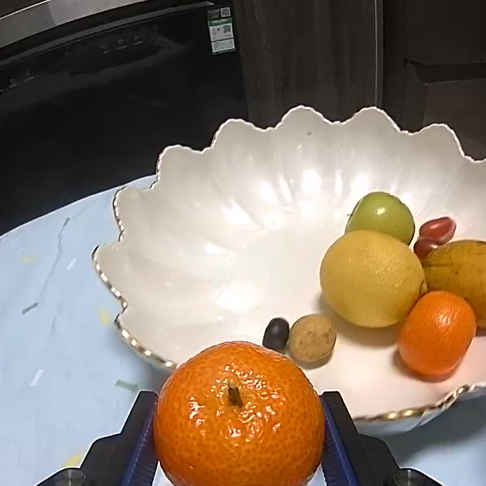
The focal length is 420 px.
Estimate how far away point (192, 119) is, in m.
0.71
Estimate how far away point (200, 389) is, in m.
0.10
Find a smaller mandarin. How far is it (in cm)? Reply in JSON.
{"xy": [439, 326], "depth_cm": 18.5}
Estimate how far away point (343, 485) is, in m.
0.08
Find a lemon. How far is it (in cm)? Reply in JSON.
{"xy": [372, 277], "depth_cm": 20.7}
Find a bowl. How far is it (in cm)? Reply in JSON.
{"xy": [218, 250], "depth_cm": 30.4}
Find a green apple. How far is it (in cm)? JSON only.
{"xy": [379, 210], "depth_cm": 24.8}
